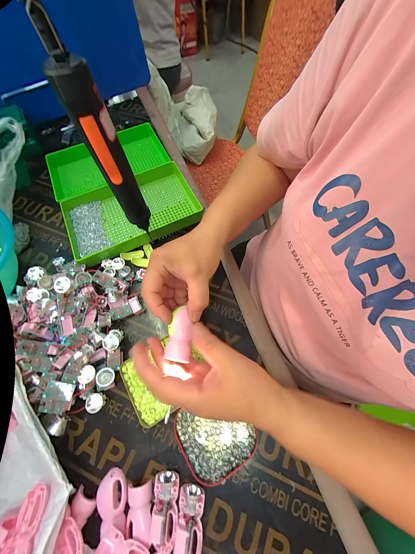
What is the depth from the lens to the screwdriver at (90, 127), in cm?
21.6
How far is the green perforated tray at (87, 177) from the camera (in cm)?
44.0
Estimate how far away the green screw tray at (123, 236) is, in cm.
38.7
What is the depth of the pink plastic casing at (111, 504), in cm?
24.1
